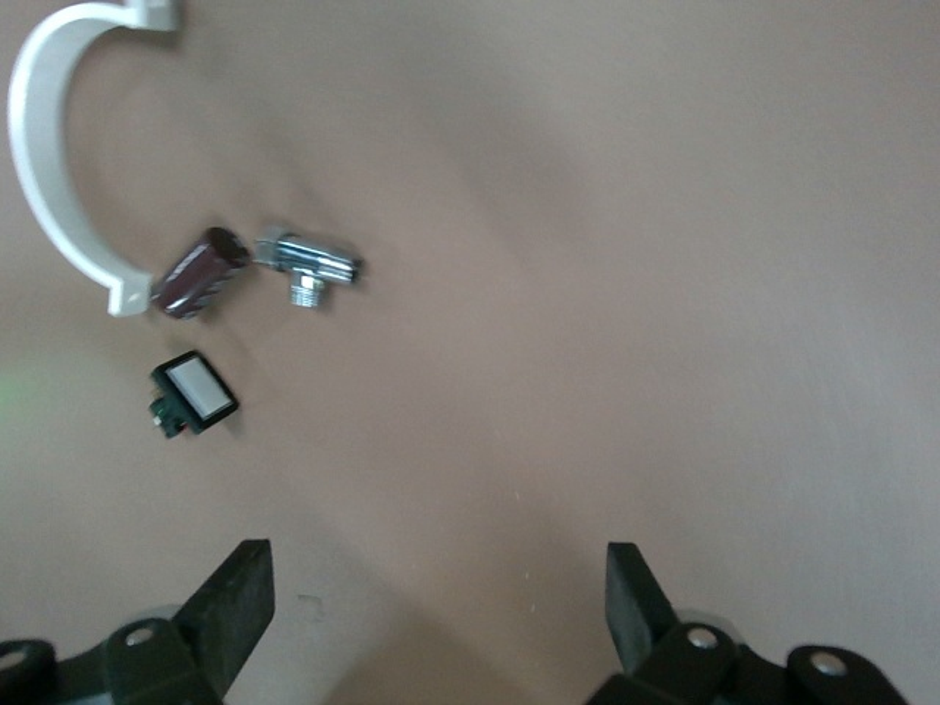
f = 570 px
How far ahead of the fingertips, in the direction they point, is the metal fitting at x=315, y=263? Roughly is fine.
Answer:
16 centimetres
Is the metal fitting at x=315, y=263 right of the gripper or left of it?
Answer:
Left
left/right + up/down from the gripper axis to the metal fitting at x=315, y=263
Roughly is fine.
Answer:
Left 8 centimetres, then up 10 centimetres
